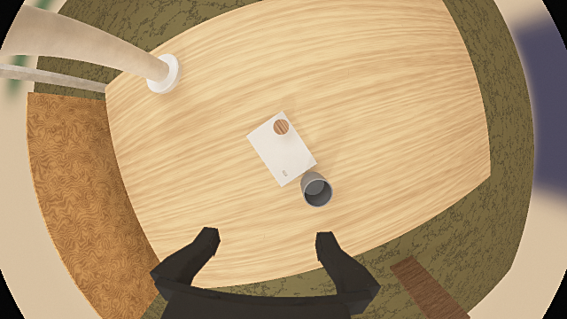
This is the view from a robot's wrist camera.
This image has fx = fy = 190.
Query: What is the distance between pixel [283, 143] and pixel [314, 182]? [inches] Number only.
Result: 3.8
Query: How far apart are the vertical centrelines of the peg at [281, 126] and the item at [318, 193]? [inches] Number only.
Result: 4.8
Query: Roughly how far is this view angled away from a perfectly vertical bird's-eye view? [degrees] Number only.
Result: 7
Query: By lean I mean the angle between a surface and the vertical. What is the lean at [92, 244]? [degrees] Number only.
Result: 0
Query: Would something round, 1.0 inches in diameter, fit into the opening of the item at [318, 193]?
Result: Yes
